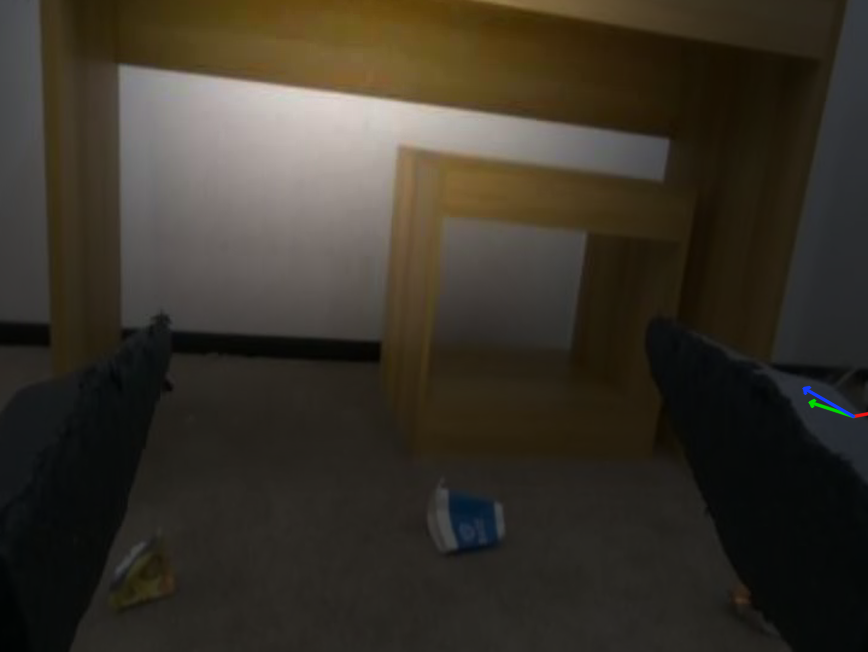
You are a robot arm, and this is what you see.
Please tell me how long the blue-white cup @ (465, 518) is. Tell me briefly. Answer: Roughly 13.5 centimetres at its longest.
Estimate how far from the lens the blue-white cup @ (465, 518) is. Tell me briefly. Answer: The blue-white cup @ (465, 518) sits about 96.3 centimetres away.
